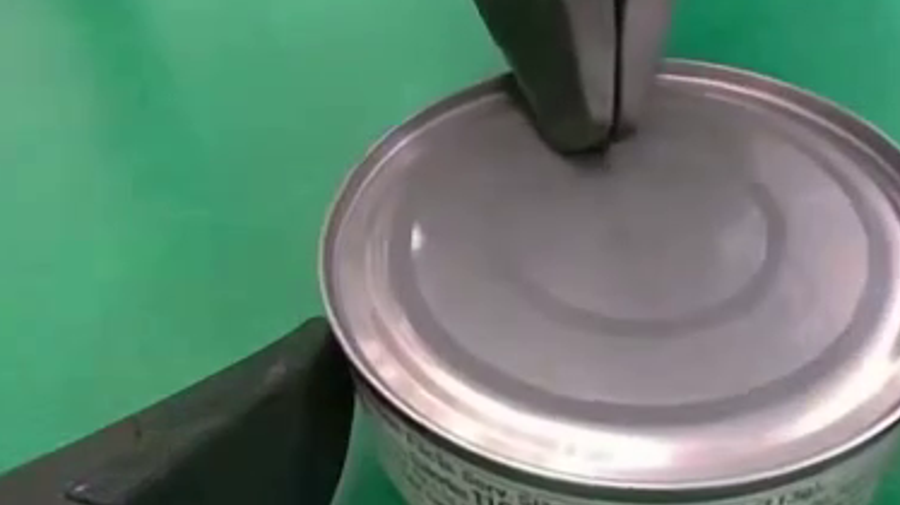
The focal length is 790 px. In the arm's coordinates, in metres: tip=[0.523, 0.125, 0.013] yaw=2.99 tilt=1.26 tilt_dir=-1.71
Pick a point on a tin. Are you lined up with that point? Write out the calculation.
Tin: at (655, 282)
Going straight down, the gripper lands at: (641, 348)
Error right in the picture ≈ 0.001 m
Error up in the picture ≈ -0.002 m
Picture right, in the arm's axes = (cos(yaw), sin(yaw)) = (cos(2.99), sin(2.99)) = (-0.989, 0.151)
Picture up, in the arm's axes = (-sin(yaw), cos(yaw)) = (-0.151, -0.989)
Move = error right × picture right + error up × picture up = 0.001 × (-0.989, 0.151) + (-0.002) × (-0.151, -0.989) = (-0.001, 0.002) m
Target = tip + move = (0.523, 0.125) + (-0.001, 0.002) = (0.522, 0.127) m
Length of the move = √((-0.001)² + 0.002²) = 0.002 m
Lined up (within 0.02 m)? 0.002 < 0.02, so yes
